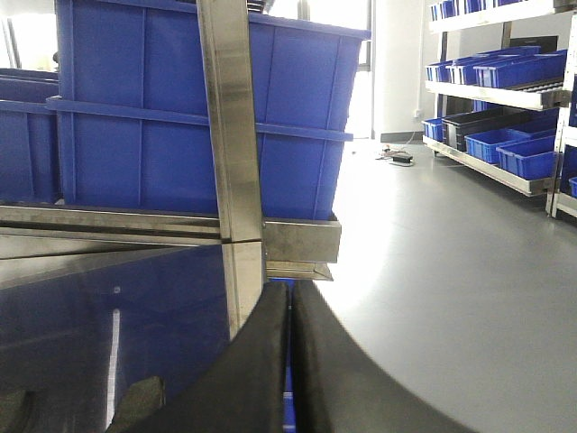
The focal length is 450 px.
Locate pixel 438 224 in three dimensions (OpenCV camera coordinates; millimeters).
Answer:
(1048, 149, 3100)

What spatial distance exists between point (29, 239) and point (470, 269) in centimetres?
233.6

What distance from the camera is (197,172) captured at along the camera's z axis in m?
0.725

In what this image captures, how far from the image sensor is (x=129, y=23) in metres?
0.648

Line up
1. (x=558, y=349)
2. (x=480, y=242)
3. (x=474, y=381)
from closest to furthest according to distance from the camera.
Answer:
(x=474, y=381) < (x=558, y=349) < (x=480, y=242)

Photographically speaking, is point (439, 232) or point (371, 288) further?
point (439, 232)

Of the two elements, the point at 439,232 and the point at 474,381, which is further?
the point at 439,232

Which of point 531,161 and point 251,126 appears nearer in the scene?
point 251,126

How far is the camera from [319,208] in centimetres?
76.7

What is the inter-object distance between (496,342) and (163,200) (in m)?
1.694

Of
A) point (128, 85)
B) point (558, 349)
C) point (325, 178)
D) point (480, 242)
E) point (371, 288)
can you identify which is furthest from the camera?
point (480, 242)

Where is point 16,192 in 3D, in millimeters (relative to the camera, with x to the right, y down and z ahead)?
(-455, -17, 753)

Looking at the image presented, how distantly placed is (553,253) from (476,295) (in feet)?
2.434

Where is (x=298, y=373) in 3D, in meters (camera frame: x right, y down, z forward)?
(0.002, 0.033, 0.086)

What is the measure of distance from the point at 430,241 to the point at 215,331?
8.571ft

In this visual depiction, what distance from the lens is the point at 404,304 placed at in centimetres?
220.6

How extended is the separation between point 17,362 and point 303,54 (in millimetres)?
536

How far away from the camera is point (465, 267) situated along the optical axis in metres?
2.519

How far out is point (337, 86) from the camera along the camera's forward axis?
2.319 feet

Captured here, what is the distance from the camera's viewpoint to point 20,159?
0.734 m

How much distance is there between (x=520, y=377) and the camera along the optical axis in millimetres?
1692

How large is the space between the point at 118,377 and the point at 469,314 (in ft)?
6.634

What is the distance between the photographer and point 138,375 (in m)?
0.385
